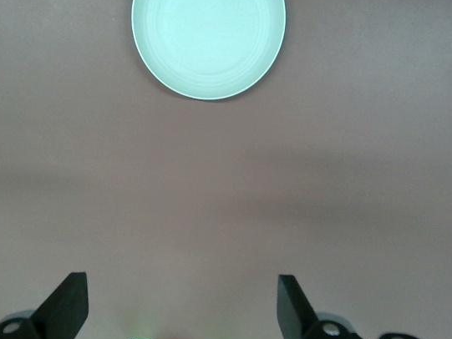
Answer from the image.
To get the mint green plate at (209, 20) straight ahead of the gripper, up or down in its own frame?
Up
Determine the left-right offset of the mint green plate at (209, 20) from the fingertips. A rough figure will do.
Right 2 centimeters
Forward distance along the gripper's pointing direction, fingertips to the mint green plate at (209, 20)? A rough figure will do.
36 centimeters
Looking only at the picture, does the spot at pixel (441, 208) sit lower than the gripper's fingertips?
No
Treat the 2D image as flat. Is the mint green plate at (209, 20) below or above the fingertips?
Above
